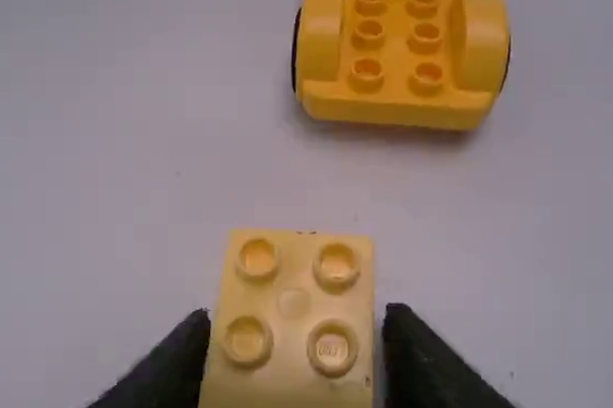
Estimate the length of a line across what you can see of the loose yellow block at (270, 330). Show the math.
Physical size: about 3.0 cm
Opposite edges: (211, 330), (375, 330)
Apparent size = 375 - 211 = 164 px
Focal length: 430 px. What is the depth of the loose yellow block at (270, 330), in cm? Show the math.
Distance from the camera = focal length * physical size / apparent size = 430 * 3.0 / 164 = 7.9 cm
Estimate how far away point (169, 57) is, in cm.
15.3
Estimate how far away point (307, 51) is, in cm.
11.4
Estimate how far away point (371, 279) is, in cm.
8.3
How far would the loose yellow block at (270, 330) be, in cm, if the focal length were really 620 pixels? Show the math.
Distance from the camera = focal length * physical size / apparent size = 620 * 3.0 / 164 = 11.3 cm
